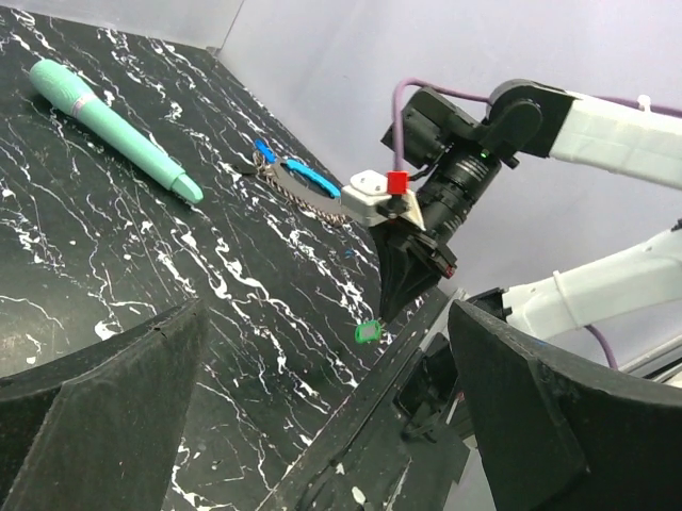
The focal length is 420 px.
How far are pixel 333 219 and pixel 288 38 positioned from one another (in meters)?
0.422

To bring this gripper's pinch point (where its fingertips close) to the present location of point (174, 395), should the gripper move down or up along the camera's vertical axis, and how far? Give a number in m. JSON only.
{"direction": "down", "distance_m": 0.021}

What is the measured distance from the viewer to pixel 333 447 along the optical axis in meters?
0.414

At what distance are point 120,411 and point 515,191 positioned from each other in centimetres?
74.8

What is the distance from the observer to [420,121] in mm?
409

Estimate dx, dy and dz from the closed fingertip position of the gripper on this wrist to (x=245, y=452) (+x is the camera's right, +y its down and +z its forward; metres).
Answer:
(-0.073, 0.147, 0.205)

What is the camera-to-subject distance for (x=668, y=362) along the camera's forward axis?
0.663m

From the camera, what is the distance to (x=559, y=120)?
373 mm

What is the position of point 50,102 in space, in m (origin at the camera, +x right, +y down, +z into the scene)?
(-0.341, -0.189, 0.497)

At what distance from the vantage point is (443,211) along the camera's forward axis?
415 millimetres

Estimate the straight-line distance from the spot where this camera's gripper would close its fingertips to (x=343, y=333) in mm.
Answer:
393

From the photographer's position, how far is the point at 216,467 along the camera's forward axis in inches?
13.04

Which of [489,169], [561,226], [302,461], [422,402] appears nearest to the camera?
[302,461]

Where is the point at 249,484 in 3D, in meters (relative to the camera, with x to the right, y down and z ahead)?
(-0.068, 0.184, 0.338)

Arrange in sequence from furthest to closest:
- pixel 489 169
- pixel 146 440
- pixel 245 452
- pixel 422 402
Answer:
pixel 422 402 → pixel 489 169 → pixel 245 452 → pixel 146 440

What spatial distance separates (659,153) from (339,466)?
16.28 inches

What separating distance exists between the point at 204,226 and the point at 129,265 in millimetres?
122

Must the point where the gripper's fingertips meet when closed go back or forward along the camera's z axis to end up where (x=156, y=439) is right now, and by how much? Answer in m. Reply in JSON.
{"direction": "back", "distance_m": 0.042}

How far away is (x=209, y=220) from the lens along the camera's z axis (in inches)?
20.72

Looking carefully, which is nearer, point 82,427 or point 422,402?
point 82,427

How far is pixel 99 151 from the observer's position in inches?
19.36

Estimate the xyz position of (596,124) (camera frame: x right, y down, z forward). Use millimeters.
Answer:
(235, -121, 369)

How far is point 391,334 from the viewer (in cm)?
59.8

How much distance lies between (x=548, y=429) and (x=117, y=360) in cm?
9.0

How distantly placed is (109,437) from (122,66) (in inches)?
28.30

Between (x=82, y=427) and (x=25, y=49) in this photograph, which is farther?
(x=25, y=49)

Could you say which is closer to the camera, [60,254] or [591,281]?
[60,254]
